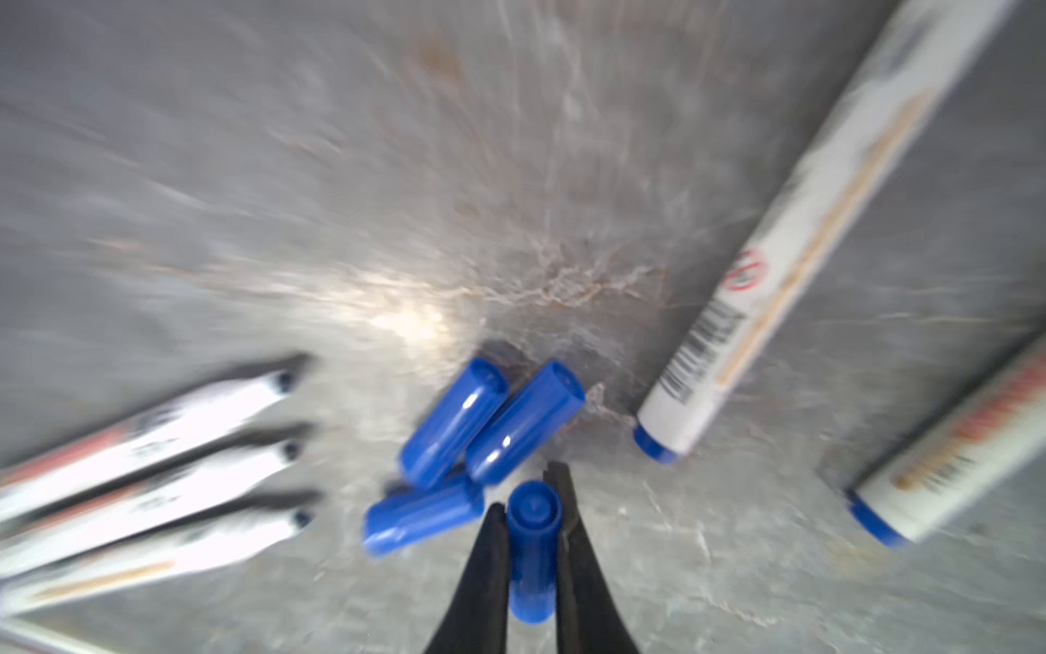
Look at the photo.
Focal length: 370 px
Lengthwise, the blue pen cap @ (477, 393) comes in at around 37 millimetres.
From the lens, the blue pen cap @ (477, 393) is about 91 millimetres away.
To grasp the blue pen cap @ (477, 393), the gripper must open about 12 millimetres.
